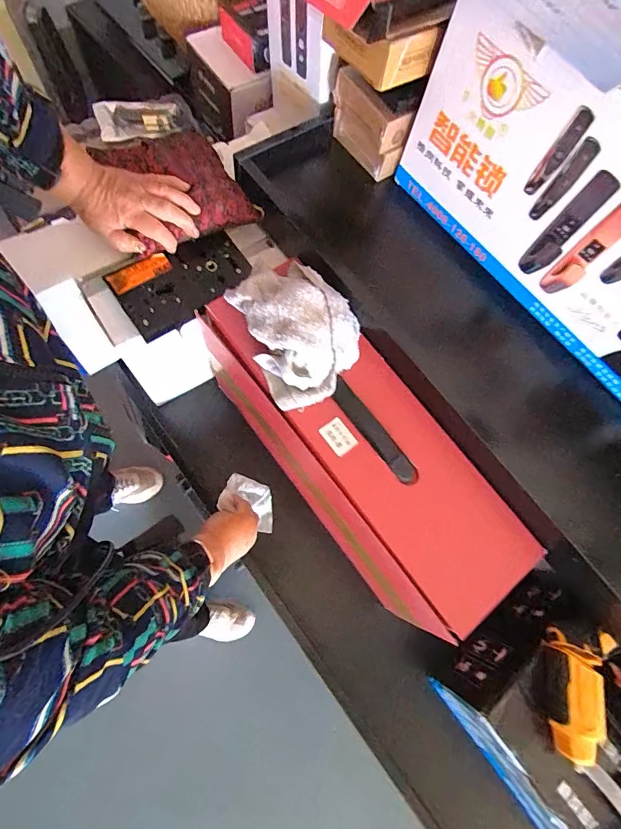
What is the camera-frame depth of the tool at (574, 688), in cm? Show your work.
Opposite edges: (600, 632), (589, 766)
Real span across the line of sight ≈ 16.0 cm
Span in the image = √((600 − 589)² + (766 − 632)²) = 134 px
Focal length ≈ 400 px
Distance = focal length × real span ÷ span in the image = 400 × 16.0 ÷ 134 = 47.8 cm
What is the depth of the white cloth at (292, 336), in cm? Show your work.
Opposite edges: (254, 270), (318, 403)
Real span across the line of sight ≈ 18.0 cm
Span in the image = √((318 − 254)² + (403 − 270)²) = 148 px
Distance = focal length × real span ÷ span in the image = 400 × 18.0 ÷ 148 = 48.6 cm
